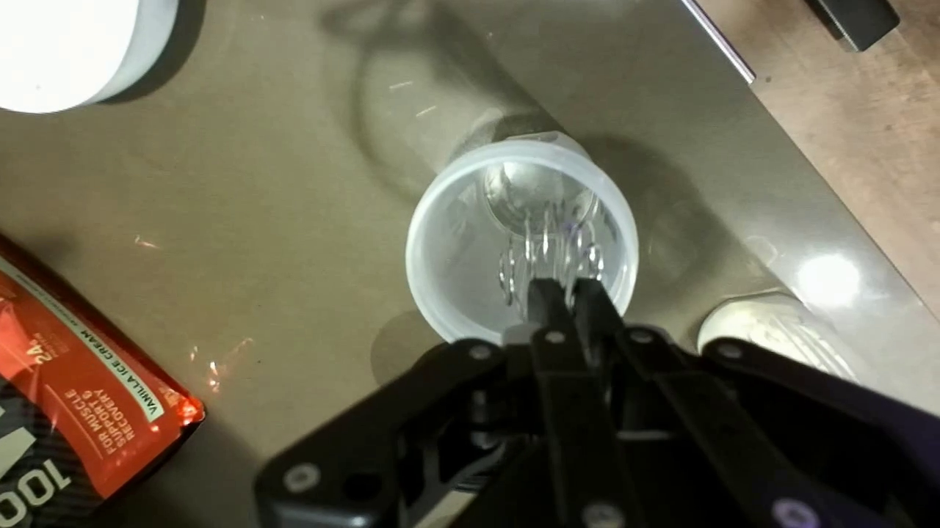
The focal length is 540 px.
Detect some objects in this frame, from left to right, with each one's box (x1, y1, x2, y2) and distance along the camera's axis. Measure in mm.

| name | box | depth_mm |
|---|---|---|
| red protein powder bag | [0, 237, 204, 528] | 360 |
| white round lid | [0, 0, 139, 113] | 288 |
| white container | [698, 293, 899, 397] | 313 |

